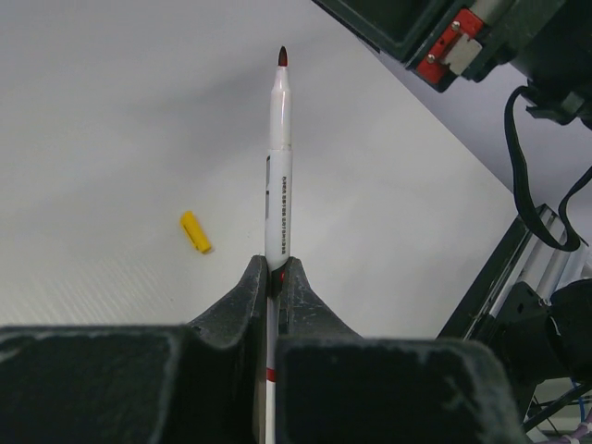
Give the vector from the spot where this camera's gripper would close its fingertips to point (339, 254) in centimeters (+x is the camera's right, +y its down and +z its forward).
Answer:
(4.7, 1.4, 24.2)

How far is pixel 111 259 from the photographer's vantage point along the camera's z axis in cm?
30.1

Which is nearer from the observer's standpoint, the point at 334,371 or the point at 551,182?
the point at 334,371

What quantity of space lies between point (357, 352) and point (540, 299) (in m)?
0.546

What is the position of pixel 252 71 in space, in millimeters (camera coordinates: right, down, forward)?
(-55, -201, 475)

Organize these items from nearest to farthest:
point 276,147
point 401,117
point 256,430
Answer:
point 256,430 < point 276,147 < point 401,117

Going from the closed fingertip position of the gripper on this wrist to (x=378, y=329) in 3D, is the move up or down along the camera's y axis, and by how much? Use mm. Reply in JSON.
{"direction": "down", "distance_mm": 88}

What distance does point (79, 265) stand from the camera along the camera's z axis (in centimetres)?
29.0

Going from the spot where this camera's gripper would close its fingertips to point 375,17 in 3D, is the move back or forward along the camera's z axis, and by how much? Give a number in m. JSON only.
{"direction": "back", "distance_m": 0.043}

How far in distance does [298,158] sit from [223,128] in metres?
0.094

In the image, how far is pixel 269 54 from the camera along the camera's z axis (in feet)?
1.658

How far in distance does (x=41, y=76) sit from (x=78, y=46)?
59mm

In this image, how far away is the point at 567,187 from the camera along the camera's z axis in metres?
0.549

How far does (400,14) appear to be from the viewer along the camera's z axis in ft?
0.349

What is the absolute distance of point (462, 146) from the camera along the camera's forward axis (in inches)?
22.90

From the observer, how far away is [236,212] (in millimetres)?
368

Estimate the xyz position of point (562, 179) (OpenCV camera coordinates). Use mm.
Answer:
(410, -68, 548)

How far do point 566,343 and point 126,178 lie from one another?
433 mm

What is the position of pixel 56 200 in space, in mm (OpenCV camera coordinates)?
(-203, -21, 306)

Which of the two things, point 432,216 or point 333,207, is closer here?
point 333,207

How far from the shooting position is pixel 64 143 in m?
0.332

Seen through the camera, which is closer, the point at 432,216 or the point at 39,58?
the point at 39,58

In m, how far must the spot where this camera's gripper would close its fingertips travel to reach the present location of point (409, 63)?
0.086

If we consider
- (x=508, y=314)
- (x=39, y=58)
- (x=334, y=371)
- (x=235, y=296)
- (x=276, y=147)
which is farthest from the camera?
(x=508, y=314)

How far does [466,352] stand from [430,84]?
9.9cm

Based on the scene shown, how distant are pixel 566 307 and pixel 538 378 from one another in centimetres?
9.0

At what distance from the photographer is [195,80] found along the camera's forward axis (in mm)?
430
